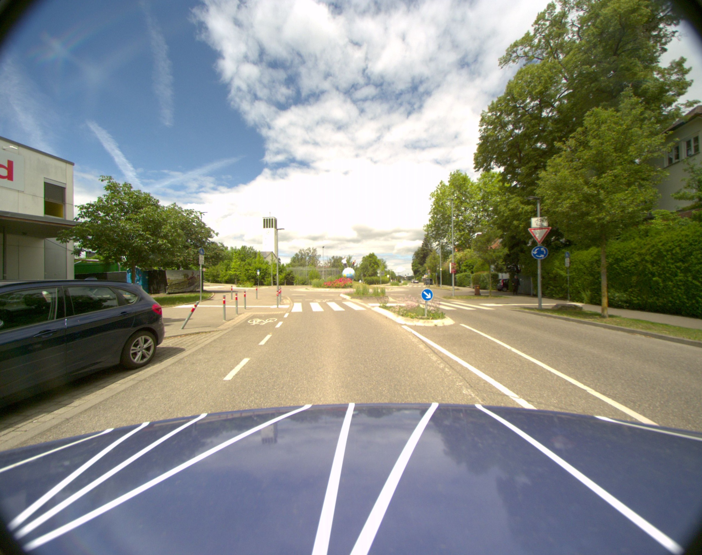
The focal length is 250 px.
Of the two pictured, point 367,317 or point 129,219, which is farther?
point 129,219

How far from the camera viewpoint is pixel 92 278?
20.8m

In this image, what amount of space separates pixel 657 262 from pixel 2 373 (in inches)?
722

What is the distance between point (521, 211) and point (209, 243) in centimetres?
2610

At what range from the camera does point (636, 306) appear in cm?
1130

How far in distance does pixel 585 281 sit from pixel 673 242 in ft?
16.4

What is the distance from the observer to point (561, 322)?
899 centimetres

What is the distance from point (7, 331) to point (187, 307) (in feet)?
35.6

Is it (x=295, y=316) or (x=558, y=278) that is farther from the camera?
(x=558, y=278)

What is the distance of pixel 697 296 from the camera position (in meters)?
8.93

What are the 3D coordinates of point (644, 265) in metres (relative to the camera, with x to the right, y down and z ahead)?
(12.93, -0.67, 10.90)

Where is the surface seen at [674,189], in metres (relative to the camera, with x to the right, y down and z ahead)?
(20.15, -5.71, 15.44)

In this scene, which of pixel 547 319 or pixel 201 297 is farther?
pixel 201 297

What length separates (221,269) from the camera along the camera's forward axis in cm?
5270

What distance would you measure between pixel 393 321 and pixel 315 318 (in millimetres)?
3290

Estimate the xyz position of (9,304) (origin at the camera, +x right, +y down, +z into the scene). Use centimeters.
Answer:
(-404, 29, 290)

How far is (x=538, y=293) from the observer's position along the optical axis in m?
19.3

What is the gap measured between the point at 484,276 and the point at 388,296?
686 inches

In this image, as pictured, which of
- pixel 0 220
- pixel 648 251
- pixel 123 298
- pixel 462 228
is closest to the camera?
pixel 123 298

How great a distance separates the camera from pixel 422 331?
746 centimetres

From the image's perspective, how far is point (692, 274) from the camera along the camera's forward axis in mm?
9058

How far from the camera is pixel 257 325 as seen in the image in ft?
28.7

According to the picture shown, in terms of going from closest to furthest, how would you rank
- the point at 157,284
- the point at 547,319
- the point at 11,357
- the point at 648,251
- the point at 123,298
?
1. the point at 11,357
2. the point at 123,298
3. the point at 547,319
4. the point at 648,251
5. the point at 157,284
